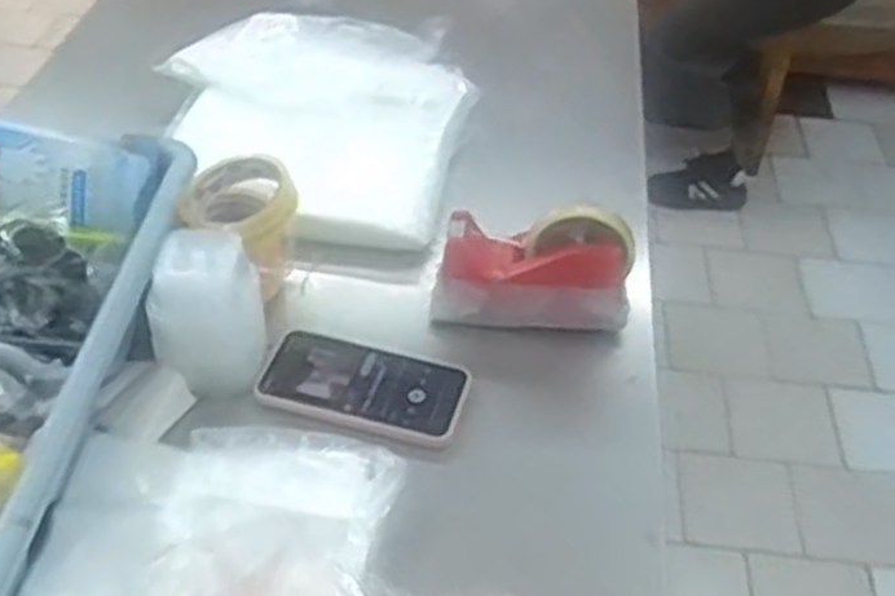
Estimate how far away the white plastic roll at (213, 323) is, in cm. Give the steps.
Opposite edges: (205, 228), (205, 397)
True span across the view ≈ 13.4 cm
Span in the image = 397 - 228 = 169 px
Focal length ≈ 1020 px
Depth = focal length * true span / span in the image = 1020 * 13.4 / 169 = 80.9 cm
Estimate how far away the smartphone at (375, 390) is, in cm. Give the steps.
Opposite edges: (267, 361), (461, 410)
True span across the view ≈ 16.0 cm
Span in the image = sqrt((461 - 267)^2 + (410 - 361)^2) = 200 px
Depth = focal length * true span / span in the image = 1020 * 16.0 / 200 = 81.6 cm
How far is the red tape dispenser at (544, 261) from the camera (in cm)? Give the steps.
Opposite edges: (440, 264), (631, 270)
True span across the view ≈ 16.5 cm
Span in the image = sqrt((631 - 440)^2 + (270 - 264)^2) = 191 px
Depth = focal length * true span / span in the image = 1020 * 16.5 / 191 = 88.1 cm
